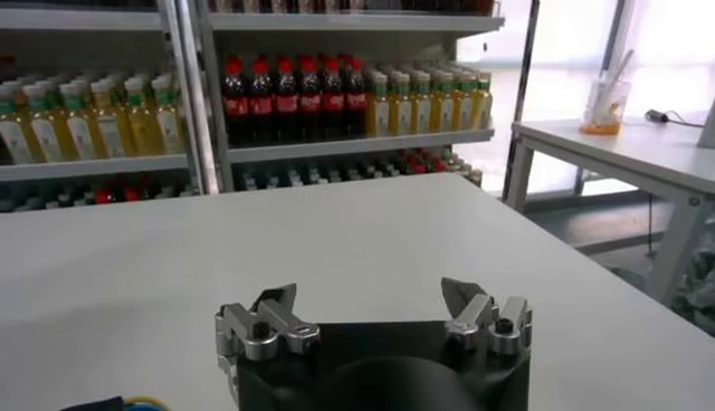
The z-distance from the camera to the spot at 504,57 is 179 centimeters.
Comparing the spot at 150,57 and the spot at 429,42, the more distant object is the spot at 429,42.
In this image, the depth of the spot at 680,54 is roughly 226 centimeters.
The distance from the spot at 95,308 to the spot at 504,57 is 193 centimeters.
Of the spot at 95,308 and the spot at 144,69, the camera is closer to the spot at 95,308.
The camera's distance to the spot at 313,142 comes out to 112 centimeters.
